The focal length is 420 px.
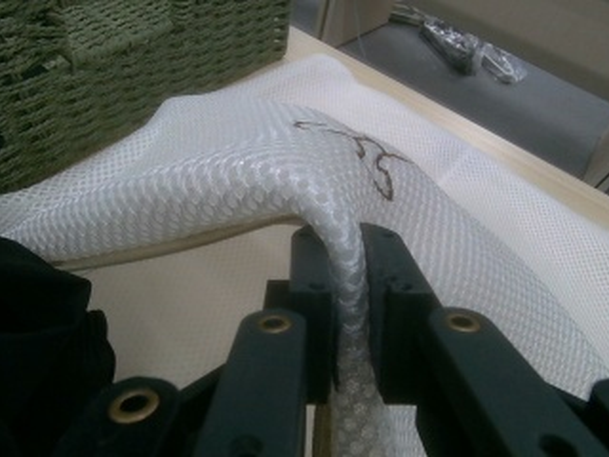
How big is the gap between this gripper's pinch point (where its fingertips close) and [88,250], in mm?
69

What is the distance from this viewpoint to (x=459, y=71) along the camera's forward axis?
1.92 meters

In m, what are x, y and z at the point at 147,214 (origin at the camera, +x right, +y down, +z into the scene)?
(-0.038, -0.003, 0.101)

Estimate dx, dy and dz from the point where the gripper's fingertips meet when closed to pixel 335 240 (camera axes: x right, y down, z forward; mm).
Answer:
(-2, -4, -26)

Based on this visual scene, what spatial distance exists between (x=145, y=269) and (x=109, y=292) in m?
0.02

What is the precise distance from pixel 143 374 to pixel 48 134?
0.17 metres

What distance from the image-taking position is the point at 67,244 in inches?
4.58

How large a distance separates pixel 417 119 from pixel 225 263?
0.25 m

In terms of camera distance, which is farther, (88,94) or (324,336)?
(88,94)

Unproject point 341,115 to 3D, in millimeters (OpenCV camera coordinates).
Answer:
(34, -105, 382)

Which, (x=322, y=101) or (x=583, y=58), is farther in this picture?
(x=583, y=58)

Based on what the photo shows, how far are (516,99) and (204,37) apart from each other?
1891 millimetres

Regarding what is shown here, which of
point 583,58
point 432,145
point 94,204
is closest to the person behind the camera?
point 94,204

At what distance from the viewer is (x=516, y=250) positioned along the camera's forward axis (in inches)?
12.27

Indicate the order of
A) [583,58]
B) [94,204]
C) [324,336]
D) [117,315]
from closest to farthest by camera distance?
1. [324,336]
2. [94,204]
3. [117,315]
4. [583,58]

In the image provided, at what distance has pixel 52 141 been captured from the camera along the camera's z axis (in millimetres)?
273

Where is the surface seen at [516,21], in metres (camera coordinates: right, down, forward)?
(0.648, -0.632, 1.256)

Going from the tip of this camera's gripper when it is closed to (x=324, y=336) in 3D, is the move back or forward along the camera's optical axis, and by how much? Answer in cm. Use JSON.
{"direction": "back", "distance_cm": 3.6}

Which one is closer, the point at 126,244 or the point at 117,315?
the point at 126,244

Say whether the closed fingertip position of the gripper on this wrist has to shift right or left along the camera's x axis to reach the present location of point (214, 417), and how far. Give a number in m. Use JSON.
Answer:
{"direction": "left", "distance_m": 0.019}

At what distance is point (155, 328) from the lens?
229 millimetres

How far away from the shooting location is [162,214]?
3.89 inches

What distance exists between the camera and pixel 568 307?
28.6cm

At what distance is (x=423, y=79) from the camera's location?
5.954 ft

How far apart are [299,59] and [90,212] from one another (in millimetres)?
352

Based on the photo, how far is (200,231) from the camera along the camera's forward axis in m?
0.10

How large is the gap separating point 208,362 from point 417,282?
17.3 centimetres
